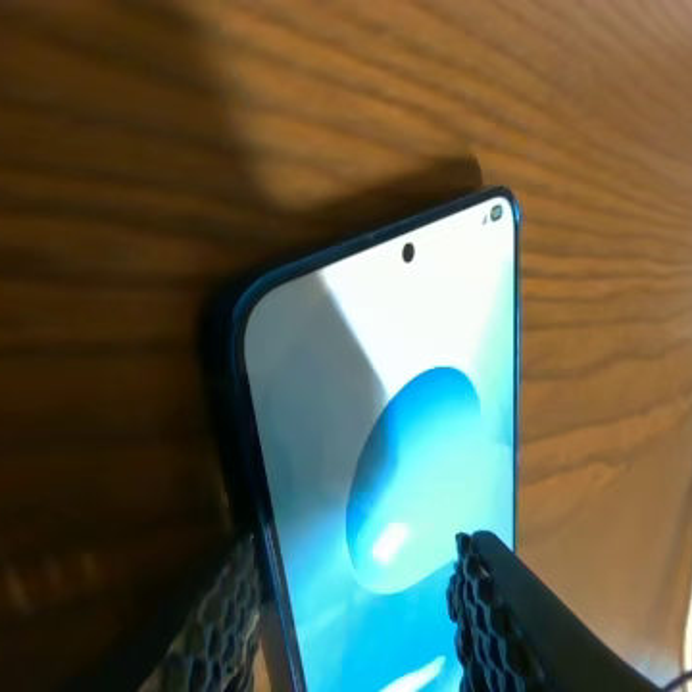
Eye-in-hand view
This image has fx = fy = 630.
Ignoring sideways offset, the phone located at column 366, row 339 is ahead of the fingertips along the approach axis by 1.9 cm.
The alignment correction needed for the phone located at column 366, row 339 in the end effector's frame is 0.4 cm right and 3.0 cm up.
